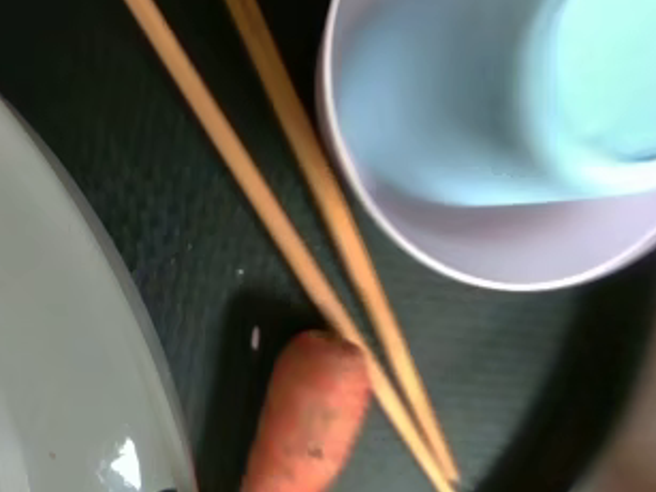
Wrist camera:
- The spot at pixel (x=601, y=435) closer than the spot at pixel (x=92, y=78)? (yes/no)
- No
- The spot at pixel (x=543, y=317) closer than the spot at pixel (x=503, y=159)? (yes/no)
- No
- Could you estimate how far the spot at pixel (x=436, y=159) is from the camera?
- Around 0.191m
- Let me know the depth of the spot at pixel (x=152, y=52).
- Around 0.210m
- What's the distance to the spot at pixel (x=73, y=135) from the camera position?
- Around 0.206m
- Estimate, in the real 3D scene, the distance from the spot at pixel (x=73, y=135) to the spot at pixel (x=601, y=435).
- Around 0.207m
